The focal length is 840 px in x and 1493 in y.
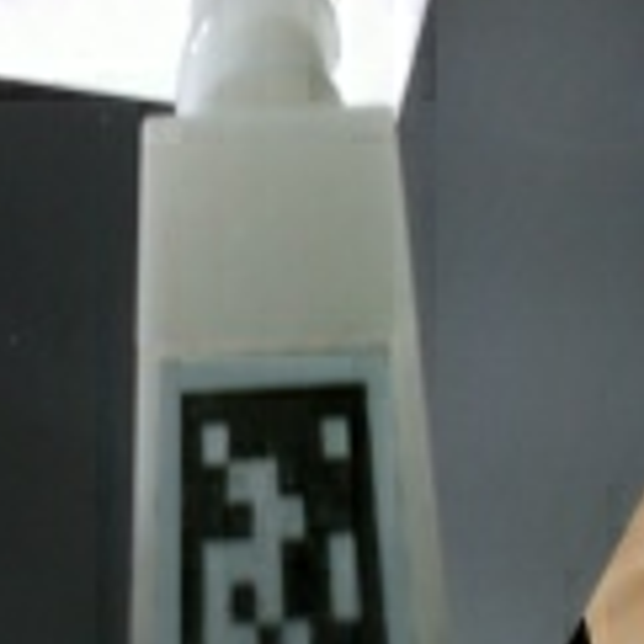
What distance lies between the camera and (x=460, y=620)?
1.220 feet

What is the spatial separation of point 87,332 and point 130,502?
5.5 cm

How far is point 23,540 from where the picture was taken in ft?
0.999

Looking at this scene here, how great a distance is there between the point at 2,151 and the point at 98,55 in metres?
0.059

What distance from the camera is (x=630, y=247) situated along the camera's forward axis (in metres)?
0.287

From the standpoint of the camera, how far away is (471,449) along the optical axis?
32.1 centimetres

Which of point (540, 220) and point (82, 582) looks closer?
point (540, 220)

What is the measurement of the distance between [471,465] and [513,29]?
0.114 m

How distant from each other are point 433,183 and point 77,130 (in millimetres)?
107

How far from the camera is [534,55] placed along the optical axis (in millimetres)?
245

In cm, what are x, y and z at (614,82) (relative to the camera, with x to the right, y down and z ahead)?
(8.4, -3.9, 25.4)

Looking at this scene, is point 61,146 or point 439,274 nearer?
point 61,146

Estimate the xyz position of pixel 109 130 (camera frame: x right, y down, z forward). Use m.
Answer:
(-0.060, -0.030, 0.232)

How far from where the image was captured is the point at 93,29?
18.3cm

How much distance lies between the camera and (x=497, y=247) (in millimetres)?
276

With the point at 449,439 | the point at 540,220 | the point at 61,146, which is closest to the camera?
the point at 61,146

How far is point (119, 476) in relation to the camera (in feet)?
0.975

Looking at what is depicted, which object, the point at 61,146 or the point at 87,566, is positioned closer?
the point at 61,146

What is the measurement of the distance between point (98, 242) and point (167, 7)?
0.077 meters

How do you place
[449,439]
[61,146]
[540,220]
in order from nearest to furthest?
[61,146] → [540,220] → [449,439]

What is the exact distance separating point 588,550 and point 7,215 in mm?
247

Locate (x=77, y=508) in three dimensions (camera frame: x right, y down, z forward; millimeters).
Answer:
(-90, 39, 301)

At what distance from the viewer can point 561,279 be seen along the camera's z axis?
0.287 meters
